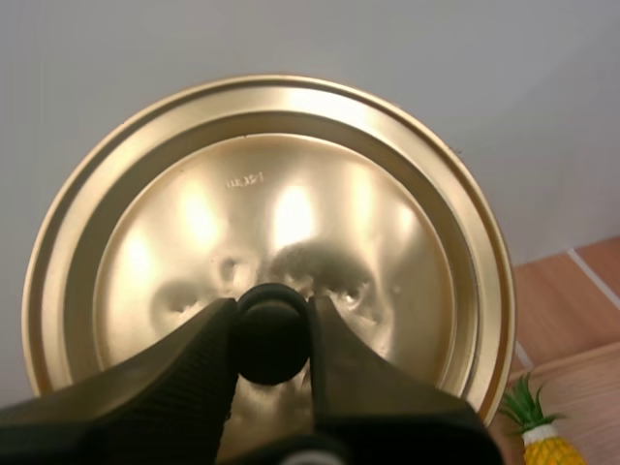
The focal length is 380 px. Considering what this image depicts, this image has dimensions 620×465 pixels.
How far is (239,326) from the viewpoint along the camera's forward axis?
0.11 m

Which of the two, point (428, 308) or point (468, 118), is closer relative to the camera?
point (428, 308)

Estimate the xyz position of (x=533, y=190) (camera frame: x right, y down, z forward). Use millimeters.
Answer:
(263, -50, 455)

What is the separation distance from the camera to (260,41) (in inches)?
9.79

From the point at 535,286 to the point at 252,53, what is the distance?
20.48 inches

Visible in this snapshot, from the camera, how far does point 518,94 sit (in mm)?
339

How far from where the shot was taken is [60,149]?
26.7cm

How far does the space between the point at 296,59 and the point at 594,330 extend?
0.52 m

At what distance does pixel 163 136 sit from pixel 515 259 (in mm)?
564

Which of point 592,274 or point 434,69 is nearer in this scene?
point 434,69

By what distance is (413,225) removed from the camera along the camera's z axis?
0.15m

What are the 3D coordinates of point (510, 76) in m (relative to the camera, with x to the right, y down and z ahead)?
(0.166, -0.134, 0.321)

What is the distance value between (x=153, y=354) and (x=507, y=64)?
1.132 feet

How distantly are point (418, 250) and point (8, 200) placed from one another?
30.9 centimetres

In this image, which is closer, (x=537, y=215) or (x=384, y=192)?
(x=384, y=192)

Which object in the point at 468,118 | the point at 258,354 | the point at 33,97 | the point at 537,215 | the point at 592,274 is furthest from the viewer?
the point at 592,274

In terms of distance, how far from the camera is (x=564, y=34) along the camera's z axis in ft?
1.00

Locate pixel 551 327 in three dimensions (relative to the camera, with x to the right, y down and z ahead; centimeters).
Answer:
(32.3, 13.3, 51.4)

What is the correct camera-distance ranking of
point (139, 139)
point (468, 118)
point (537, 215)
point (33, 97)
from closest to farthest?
point (139, 139), point (33, 97), point (468, 118), point (537, 215)

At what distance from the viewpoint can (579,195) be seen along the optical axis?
49.1 centimetres

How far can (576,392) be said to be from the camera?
1.472ft

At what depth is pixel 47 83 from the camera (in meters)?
0.23
